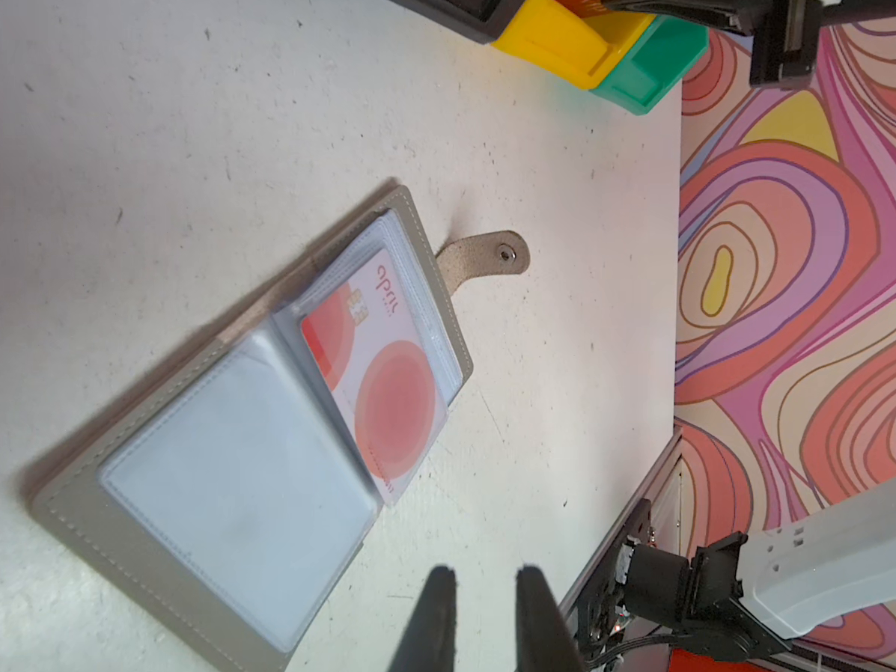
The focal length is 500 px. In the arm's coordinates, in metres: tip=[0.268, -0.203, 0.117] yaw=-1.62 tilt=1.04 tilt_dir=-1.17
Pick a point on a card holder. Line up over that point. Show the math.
Card holder: at (194, 540)
Going straight down, the gripper lands at: (192, 483)
Error right in the picture ≈ 0.000 m
Error up in the picture ≈ -0.016 m
Picture right, in the arm's axes = (cos(yaw), sin(yaw)) = (cos(-1.62), sin(-1.62)) = (-0.049, -0.999)
Picture up, in the arm's axes = (-sin(yaw), cos(yaw)) = (0.999, -0.049)
Move = error right * picture right + error up * picture up = 0.000 * (-0.049, -0.999) + (-0.016) * (0.999, -0.049) = (-0.016, 0.001) m
Goal = tip + move = (0.268, -0.203) + (-0.016, 0.001) = (0.252, -0.202) m
Length of the move = sqrt((-0.016)^2 + 0.001^2) = 0.016 m
Lined up before moving (within 0.02 m)? 0.016 < 0.02, so yes
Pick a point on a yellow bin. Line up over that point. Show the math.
Yellow bin: at (579, 48)
Going straight down, the gripper lands at: (192, 483)
Error right in the picture ≈ 0.199 m
Error up in the picture ≈ 0.176 m
Picture right, in the arm's axes = (cos(yaw), sin(yaw)) = (cos(-1.62), sin(-1.62)) = (-0.049, -0.999)
Picture up, in the arm's axes = (-sin(yaw), cos(yaw)) = (0.999, -0.049)
Move = error right * picture right + error up * picture up = 0.199 * (-0.049, -0.999) + 0.176 * (0.999, -0.049) = (0.166, -0.207) m
Goal = tip + move = (0.268, -0.203) + (0.166, -0.207) = (0.434, -0.410) m
Length of the move = sqrt(0.166^2 + (-0.207)^2) = 0.265 m
Lined up before moving (within 0.02 m)? 0.265 >= 0.02, so no
